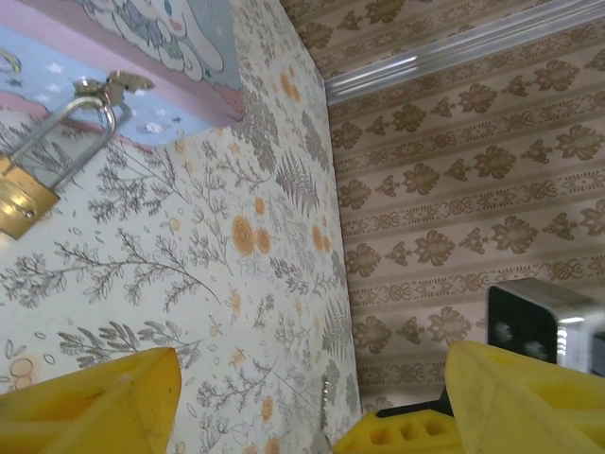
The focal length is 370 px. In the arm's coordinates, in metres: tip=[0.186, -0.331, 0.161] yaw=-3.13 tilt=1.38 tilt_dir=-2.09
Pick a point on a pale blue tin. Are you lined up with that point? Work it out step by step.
Pale blue tin: pixel (180, 57)
Where the gripper would land if lowered vertically: left of the picture
Offset right in the picture: about -0.010 m, after correcting for the viewing angle (in raw pixels, the point is right of the landing spot)
Offset up in the picture: about 0.155 m
Picture right, in the arm's axes = (cos(yaw), sin(yaw)) = (cos(-3.13), sin(-3.13)) = (-1.000, -0.012)
Picture up, in the arm's axes = (-sin(yaw), cos(yaw)) = (0.012, -1.000)
Move = offset right * picture right + offset up * picture up = -0.010 * (-1.000, -0.012) + 0.155 * (0.012, -1.000) = (0.012, -0.155) m
Target = tip + move = (0.186, -0.331) + (0.012, -0.155) = (0.198, -0.486) m
Distance to move = sqrt(0.012^2 + (-0.155)^2) = 0.155 m
Lined up (within 0.02 m)? 0.155 >= 0.02, so no
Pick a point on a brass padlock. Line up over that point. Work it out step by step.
Brass padlock: pixel (19, 202)
Where the gripper would land if lowered vertically: left of the picture
Offset right in the picture: about -0.019 m, after correcting for the viewing angle (in raw pixels, the point is right of the landing spot)
Offset up in the picture: about 0.072 m
Picture right, in the arm's axes = (cos(yaw), sin(yaw)) = (cos(-3.13), sin(-3.13)) = (-1.000, -0.012)
Picture up, in the arm's axes = (-sin(yaw), cos(yaw)) = (0.012, -1.000)
Move = offset right * picture right + offset up * picture up = -0.019 * (-1.000, -0.012) + 0.072 * (0.012, -1.000) = (0.020, -0.072) m
Target = tip + move = (0.186, -0.331) + (0.020, -0.072) = (0.206, -0.403) m
Distance to move = sqrt(0.020^2 + (-0.072)^2) = 0.075 m
Lined up already (within 0.02 m)? 0.075 >= 0.02, so no
